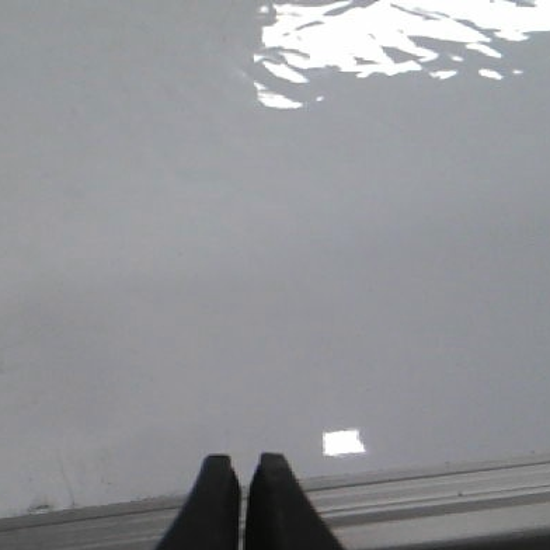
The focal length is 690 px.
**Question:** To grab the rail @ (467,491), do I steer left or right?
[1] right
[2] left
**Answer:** 1

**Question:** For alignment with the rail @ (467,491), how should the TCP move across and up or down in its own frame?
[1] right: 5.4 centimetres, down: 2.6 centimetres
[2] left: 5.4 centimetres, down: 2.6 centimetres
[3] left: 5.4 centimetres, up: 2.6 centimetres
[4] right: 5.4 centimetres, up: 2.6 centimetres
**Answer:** 1

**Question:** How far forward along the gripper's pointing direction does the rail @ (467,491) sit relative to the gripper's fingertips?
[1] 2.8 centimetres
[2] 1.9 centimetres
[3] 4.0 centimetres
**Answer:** 3

